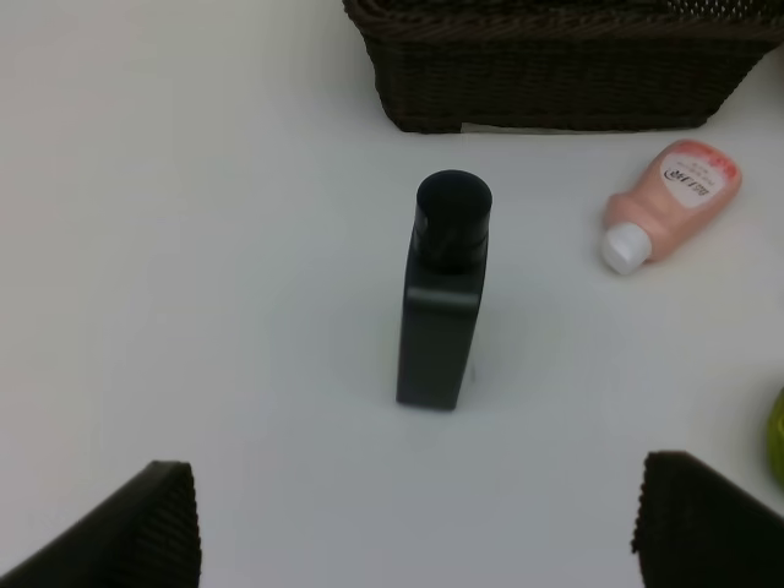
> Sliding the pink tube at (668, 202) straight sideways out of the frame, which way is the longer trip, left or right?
left
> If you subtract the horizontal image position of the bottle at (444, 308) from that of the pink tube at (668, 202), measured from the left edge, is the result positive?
yes
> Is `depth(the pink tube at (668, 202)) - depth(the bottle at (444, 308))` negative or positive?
positive
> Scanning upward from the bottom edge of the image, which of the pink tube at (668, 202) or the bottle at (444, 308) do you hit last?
the pink tube
